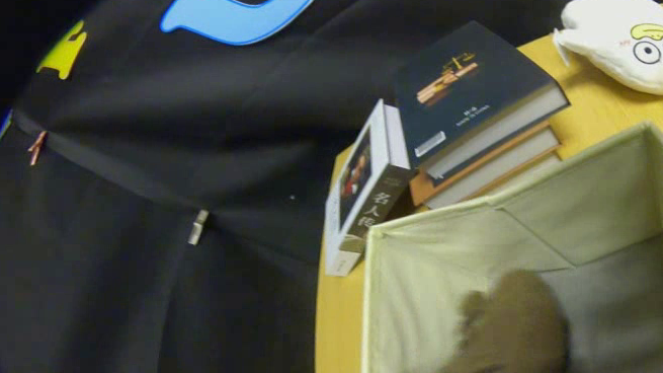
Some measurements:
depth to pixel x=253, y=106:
31.6 inches
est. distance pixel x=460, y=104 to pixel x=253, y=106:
23.5 inches
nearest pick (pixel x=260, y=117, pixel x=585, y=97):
Pixel x=585, y=97
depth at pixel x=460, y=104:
12.7 inches
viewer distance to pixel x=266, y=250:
42.0 inches
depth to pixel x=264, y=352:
33.4 inches
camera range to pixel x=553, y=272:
9.5 inches
